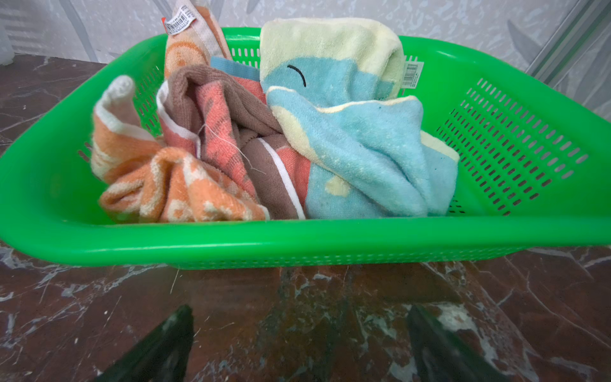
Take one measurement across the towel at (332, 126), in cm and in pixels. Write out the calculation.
Physical size ≈ 12.2 cm
Edge pixels: (288, 142), (415, 97)
Size in the image = √((415 − 288)² + (142 − 97)²) = 135 px
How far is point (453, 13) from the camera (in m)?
0.321
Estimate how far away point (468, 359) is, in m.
0.064
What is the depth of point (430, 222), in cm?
10.3
